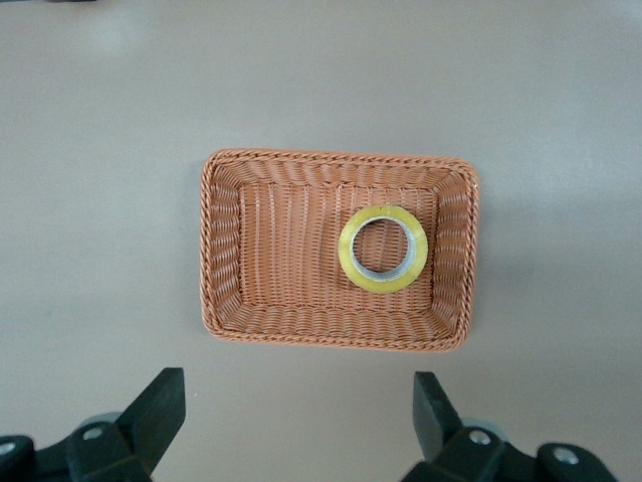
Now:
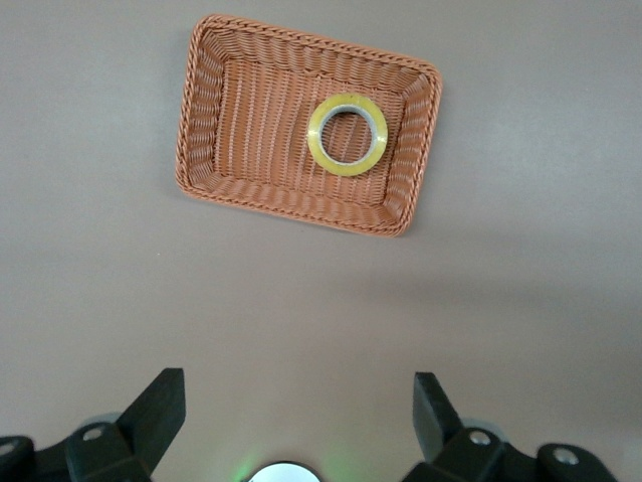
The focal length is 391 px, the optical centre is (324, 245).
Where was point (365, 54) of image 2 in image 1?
[388, 162]
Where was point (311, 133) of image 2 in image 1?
[343, 252]
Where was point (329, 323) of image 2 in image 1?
[392, 447]
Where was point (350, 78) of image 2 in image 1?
[374, 184]
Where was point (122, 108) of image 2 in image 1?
[139, 251]
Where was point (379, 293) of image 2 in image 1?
hidden
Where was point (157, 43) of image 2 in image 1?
[167, 181]
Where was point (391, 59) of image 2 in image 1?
[417, 163]
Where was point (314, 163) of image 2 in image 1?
[350, 280]
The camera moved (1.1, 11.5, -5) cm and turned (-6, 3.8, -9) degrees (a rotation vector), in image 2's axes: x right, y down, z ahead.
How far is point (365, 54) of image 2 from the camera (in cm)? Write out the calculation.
In image 1: (388, 162)
Lens distortion: small
With the camera's turn undone = (388, 162) rotated by (6, -3.8, 9) degrees = (379, 129)
Shift in y = 129 - 54 = 75 px
Pixels from centre = 129 - 245 = -116 px
Depth = (focal length * move down - pixels from centre * move ahead) / shift = (391 * 11.5 - (-116) * (-5)) / 75 = (4496.5 - 580) / 75 = 3916.5 / 75 = 52.2 cm
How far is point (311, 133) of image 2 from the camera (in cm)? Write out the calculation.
In image 1: (343, 252)
Lens distortion: small
With the camera's turn undone = (343, 252) rotated by (6, -3.8, 9) degrees = (319, 212)
Shift in y = 212 - 133 = 79 px
Pixels from centre = 212 - 245 = -33 px
Depth = (focal length * move down - pixels from centre * move ahead) / shift = (391 * 11.5 - (-33) * (-5)) / 79 = (4496.5 - 165) / 79 = 4331.5 / 79 = 54.8 cm
